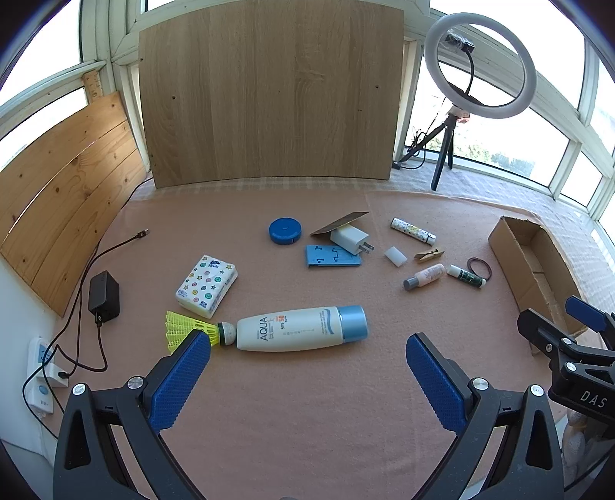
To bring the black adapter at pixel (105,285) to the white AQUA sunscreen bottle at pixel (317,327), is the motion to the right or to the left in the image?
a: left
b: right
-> b: right
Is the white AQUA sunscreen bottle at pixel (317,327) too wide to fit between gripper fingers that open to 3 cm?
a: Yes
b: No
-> a: Yes
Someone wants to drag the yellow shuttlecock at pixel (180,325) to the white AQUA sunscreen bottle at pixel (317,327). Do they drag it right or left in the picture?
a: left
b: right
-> b: right
